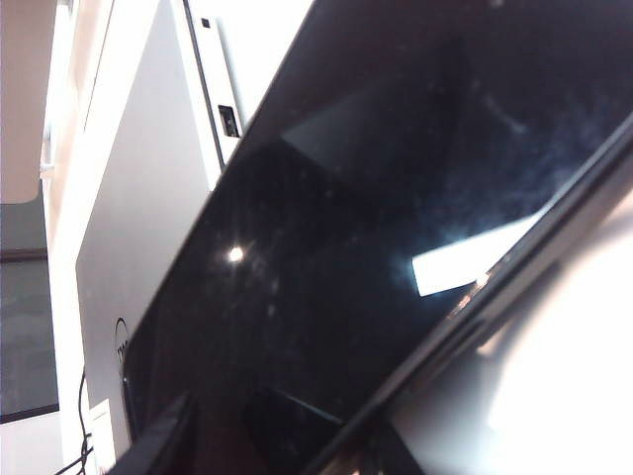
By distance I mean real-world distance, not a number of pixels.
<question>Can you estimate how far point 41,398 is from point 592,388?</question>
<answer>Estimated: 105.2 inches.</answer>
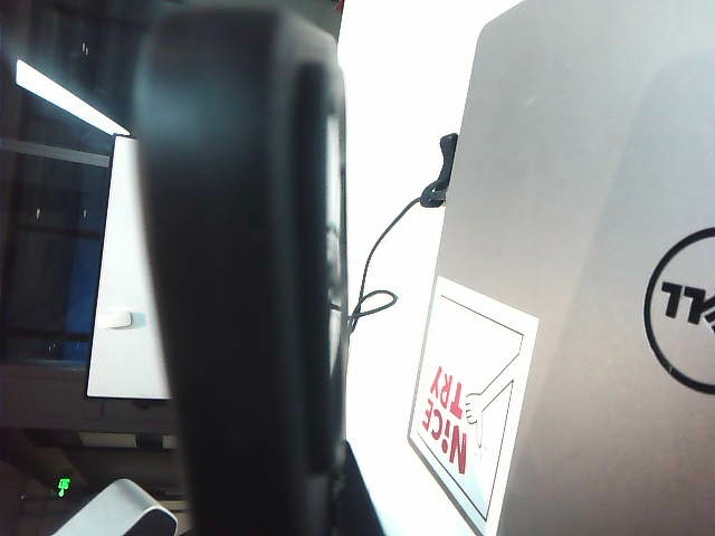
<question>Can you estimate how far point 634,266 is from point 114,145?</question>
<answer>Estimated: 97.9 inches.</answer>
